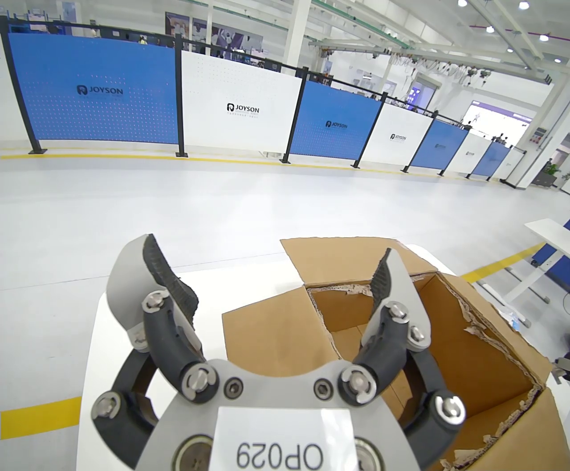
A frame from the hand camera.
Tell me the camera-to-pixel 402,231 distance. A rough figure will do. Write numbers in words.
two hundred thirty-one centimetres
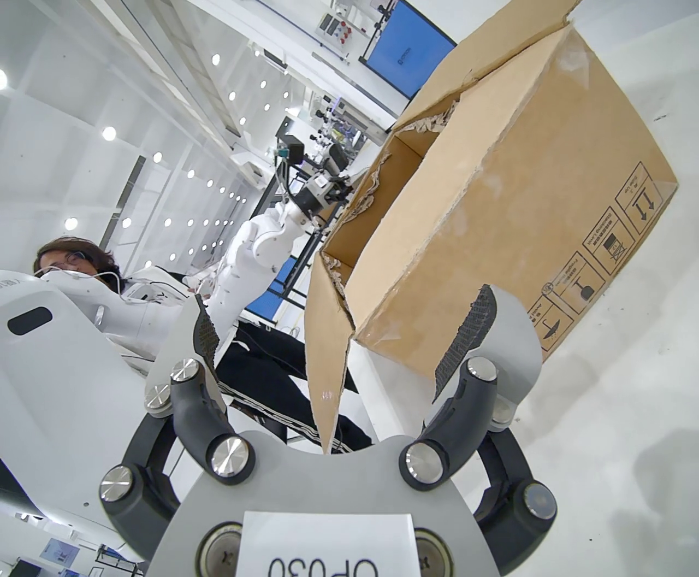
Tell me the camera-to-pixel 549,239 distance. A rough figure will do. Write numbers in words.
eighteen centimetres
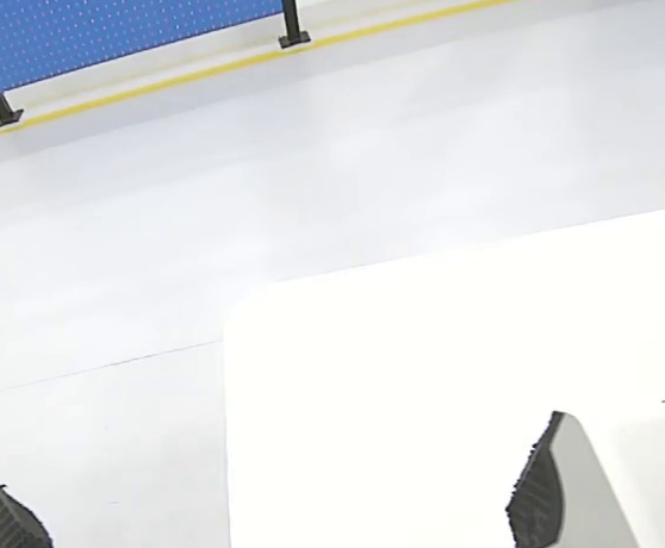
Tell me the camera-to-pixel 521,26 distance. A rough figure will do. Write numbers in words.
two hundred fifty-eight centimetres
